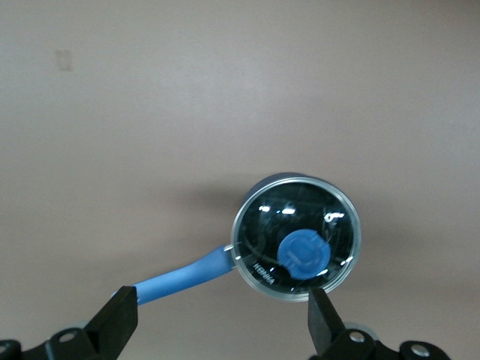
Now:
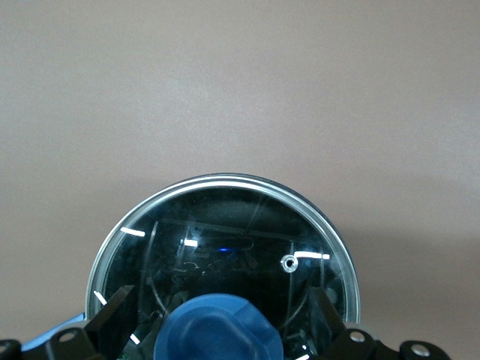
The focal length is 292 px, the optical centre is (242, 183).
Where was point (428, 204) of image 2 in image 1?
[401, 185]
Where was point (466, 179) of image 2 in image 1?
[424, 170]
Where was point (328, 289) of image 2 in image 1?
[344, 231]
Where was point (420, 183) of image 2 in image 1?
[396, 173]
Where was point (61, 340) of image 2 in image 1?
on the gripper
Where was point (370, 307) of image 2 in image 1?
[365, 244]
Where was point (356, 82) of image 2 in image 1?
[361, 115]
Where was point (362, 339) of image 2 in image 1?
on the gripper
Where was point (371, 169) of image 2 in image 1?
[368, 165]
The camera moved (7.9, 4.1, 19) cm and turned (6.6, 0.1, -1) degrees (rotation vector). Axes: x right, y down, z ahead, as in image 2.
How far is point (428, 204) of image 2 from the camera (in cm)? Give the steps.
Match in image 1: (401, 185)
Lens distortion: small
Without the rotation = (401, 185) rotated by (-6.6, -0.1, 1) degrees = (401, 222)
Shift in x = 401 - 428 = -27 px
Pixels from centre = 401 - 242 = 159 px
Depth = (focal length · move right - pixels from centre · move ahead) / shift = (292 · 7.9 - 159 · 19) / (-27) = (2306.8 - 3021) / (-27) = -714.2 / (-27) = 26.5 cm
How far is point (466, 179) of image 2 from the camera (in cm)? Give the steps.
Match in image 1: (424, 170)
Lens distortion: small
Without the rotation = (424, 170) rotated by (-6.6, -0.1, 1) degrees = (424, 207)
Shift in x = 424 - 466 = -42 px
Pixels from centre = 424 - 242 = 182 px
Depth = (focal length · move right - pixels from centre · move ahead) / shift = (292 · 7.9 - 182 · 19) / (-42) = (2306.8 - 3458) / (-42) = -1151.2 / (-42) = 27.4 cm
